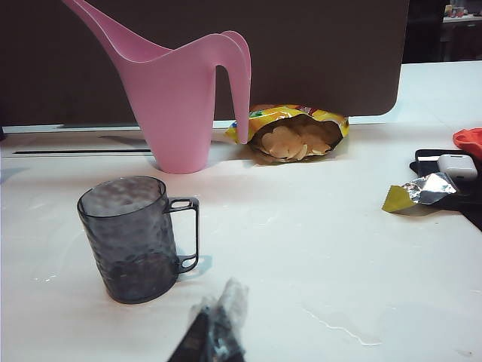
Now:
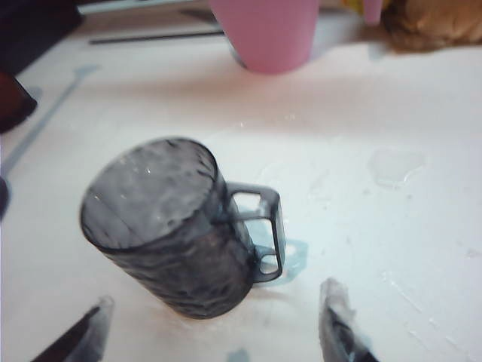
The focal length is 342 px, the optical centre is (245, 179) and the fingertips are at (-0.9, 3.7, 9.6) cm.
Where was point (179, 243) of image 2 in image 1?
[134, 218]
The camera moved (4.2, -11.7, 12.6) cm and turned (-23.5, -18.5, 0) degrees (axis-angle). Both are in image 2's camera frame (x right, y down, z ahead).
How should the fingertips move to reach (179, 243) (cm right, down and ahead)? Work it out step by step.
Match in image 1: (134, 218)
Lens distortion: small
With the camera's turn undone = (134, 218) rotated by (23.5, 18.5, 0) degrees = (248, 75)
Disparity in y = 75 - 243 = -168 px
Pixels from centre = 75 - 179 = -104 px
Depth = (focal length * move down - pixels from centre * move ahead) / disparity = (342 * (-11.7) - (-104) * 12.6) / (-168) = (-4001.4 - (-1310.4)) / (-168) = -2691 / (-168) = 16.0 cm
Right of the camera = (x - centre x) * depth / focal length = (179 - 245) * 16.0 / 342 = -3.1 cm
Down from the camera = (y - centre y) * depth / focal length = (243 - 179) * 16.0 / 342 = 3.0 cm
Offset = (right, down, depth) - fingertips = (-3.1, 3.0, 16.0) - (-0.9, 3.7, 9.6) = (-2.2, -0.7, 6.4) cm
Between the fingers? no
